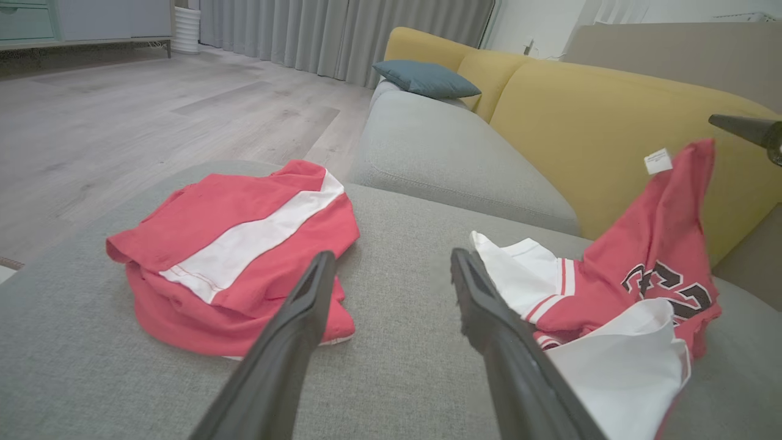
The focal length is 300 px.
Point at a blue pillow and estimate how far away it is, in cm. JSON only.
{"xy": [424, 78], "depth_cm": 156.5}
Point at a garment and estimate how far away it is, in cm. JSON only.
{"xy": [218, 252], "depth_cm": 22.9}
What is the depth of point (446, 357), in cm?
23.3
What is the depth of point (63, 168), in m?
0.89
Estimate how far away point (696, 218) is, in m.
0.35
